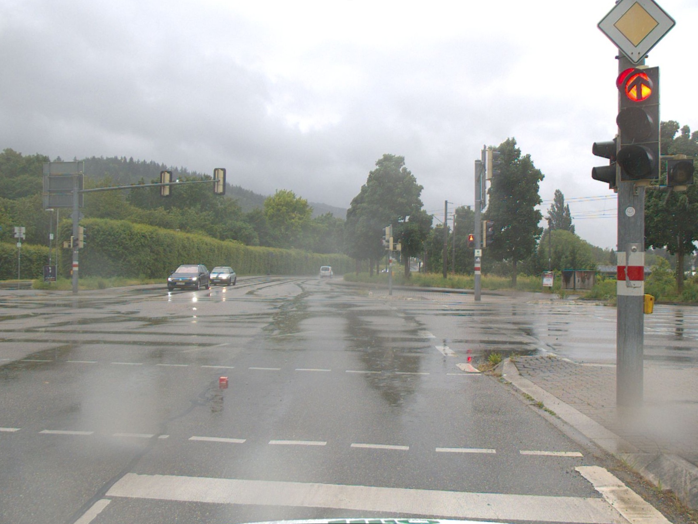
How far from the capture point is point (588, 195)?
25.9ft

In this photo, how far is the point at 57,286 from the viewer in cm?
3994

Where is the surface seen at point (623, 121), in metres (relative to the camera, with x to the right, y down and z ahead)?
(2.82, -1.37, 7.25)

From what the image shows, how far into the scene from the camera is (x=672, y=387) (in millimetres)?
8695

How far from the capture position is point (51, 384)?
28.1 feet

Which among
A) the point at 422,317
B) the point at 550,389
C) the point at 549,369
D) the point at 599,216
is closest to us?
the point at 599,216

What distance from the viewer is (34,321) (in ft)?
58.3

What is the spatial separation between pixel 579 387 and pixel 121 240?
4476 cm

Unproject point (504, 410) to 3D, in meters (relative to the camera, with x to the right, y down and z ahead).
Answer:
(1.64, 1.49, 7.44)

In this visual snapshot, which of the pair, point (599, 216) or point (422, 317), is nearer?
point (599, 216)

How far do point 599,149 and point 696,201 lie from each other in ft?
3.82

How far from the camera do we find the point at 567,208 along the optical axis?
25.8 ft

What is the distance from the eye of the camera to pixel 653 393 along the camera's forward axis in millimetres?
7883

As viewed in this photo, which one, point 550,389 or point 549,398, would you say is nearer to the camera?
point 549,398

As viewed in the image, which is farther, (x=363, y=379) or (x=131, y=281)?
(x=131, y=281)

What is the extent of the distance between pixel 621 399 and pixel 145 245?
159ft

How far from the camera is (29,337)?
14182mm

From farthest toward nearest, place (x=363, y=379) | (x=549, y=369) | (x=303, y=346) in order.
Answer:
(x=303, y=346) > (x=549, y=369) > (x=363, y=379)

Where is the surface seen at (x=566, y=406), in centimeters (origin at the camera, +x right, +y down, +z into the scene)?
(236, 149, 765)

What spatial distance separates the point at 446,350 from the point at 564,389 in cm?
408

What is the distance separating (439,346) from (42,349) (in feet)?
23.0

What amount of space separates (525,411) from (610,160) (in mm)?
2777

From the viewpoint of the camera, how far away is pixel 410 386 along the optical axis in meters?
8.69
